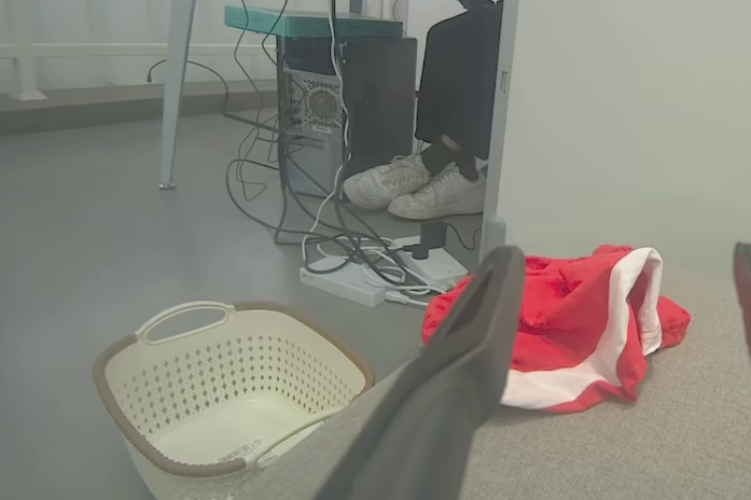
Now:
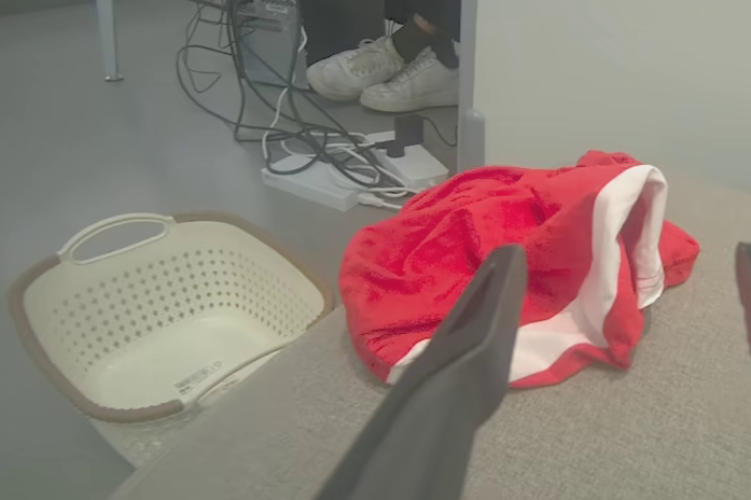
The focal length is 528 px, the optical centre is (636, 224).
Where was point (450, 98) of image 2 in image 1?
[472, 207]
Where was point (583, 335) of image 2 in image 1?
[600, 375]
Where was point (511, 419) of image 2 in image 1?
[548, 434]
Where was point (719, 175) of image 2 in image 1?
[713, 269]
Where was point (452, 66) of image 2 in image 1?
[473, 178]
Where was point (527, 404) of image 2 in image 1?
[560, 424]
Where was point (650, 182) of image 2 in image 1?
[650, 259]
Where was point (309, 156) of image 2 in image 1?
[343, 258]
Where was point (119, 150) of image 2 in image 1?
[170, 250]
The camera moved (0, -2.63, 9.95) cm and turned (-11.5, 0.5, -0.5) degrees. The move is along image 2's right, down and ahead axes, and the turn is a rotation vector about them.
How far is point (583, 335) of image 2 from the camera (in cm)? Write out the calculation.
In image 1: (600, 375)
Lens distortion: small
Without the rotation = (600, 375) rotated by (11.5, -0.5, 0.5) degrees = (596, 265)
Shift in y = 265 − 335 = -70 px
Pixels from centre = 265 − 224 = 41 px
Depth = (focal length × move down − pixels from centre × move ahead) ÷ shift = (528 × (-2.63) − 41 × 9.95) ÷ (-70) = (-1388.64 − 407.95) ÷ (-70) = -1796.59 ÷ (-70) = 25.7 cm
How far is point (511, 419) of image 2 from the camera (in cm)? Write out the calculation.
In image 1: (548, 434)
Lens distortion: small
Without the rotation = (548, 434) rotated by (11.5, -0.5, 0.5) degrees = (547, 318)
Shift in y = 318 − 419 = -101 px
Pixels from centre = 318 − 224 = 94 px
Depth = (focal length × move down − pixels from centre × move ahead) ÷ shift = (528 × (-2.63) − 94 × 9.95) ÷ (-101) = (-1388.64 − 935.3) ÷ (-101) = -2323.94 ÷ (-101) = 23.0 cm
